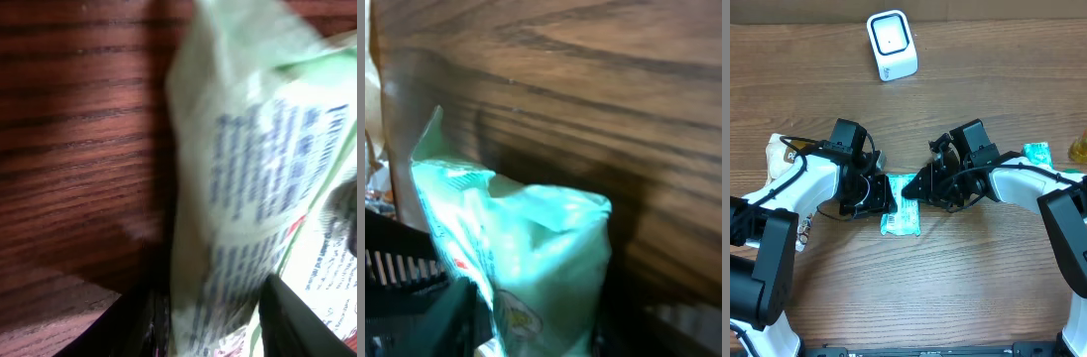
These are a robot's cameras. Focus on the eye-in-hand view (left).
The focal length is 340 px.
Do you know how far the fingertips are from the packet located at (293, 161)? around 0.047 m
